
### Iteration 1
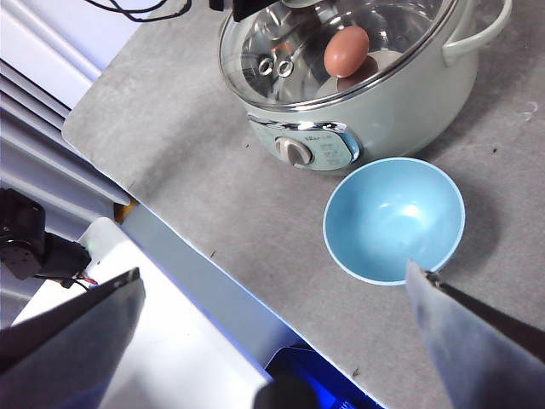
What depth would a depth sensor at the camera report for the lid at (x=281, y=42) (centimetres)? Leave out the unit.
44.2

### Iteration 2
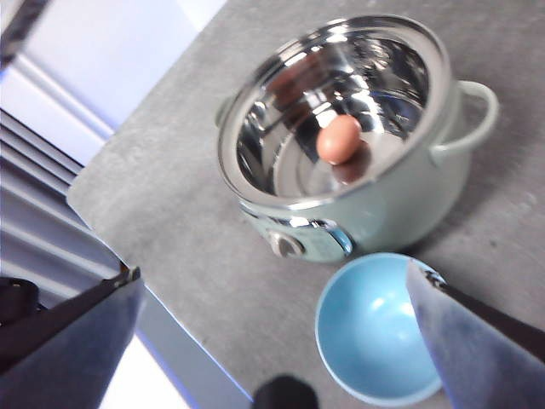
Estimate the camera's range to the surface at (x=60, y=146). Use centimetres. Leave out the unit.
135.5
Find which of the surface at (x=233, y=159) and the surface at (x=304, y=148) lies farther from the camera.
surface at (x=304, y=148)
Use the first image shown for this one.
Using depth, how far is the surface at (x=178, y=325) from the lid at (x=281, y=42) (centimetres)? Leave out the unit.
35.2
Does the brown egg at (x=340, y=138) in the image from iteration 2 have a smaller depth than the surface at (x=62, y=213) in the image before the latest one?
Yep
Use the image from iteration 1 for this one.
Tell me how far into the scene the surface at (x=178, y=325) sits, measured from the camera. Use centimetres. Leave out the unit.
45.9
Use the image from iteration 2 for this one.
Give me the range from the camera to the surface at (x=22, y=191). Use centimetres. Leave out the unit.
135.5
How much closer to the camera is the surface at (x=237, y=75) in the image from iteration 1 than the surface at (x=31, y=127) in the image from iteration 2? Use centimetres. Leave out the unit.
87.9
